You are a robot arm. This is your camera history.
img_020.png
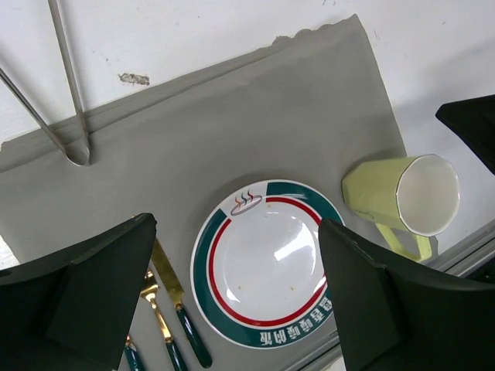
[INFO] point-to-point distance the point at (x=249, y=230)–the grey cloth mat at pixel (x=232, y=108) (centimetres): 14.2
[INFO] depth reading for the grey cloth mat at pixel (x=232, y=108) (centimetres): 34.5
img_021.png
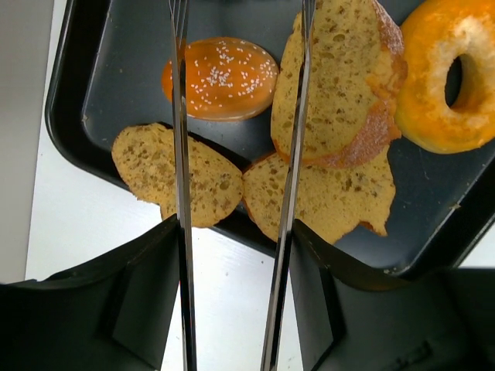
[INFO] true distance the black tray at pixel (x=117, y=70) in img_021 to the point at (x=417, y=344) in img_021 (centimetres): 26.1
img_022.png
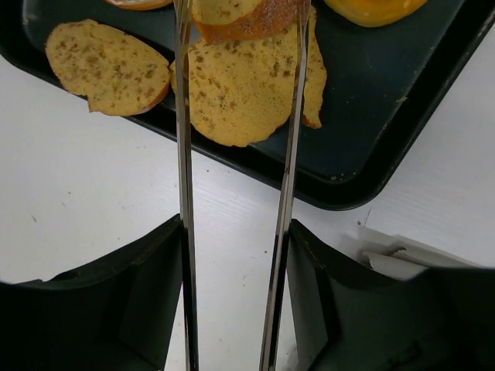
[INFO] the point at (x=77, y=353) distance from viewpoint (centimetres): 6.0
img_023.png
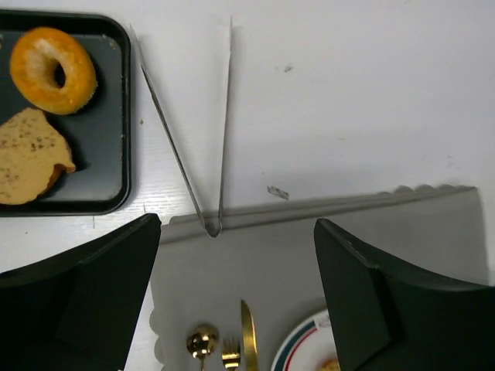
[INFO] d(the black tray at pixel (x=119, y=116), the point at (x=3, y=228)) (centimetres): 19.5
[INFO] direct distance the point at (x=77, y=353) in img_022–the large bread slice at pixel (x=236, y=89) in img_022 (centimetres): 18.9
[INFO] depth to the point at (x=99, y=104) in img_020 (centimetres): 31.5
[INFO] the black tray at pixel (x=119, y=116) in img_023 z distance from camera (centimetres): 38.0
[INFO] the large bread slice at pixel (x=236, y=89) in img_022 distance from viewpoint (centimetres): 21.6
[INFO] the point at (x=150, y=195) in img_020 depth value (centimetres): 32.9
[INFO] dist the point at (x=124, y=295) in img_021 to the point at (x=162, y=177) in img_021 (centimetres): 15.4
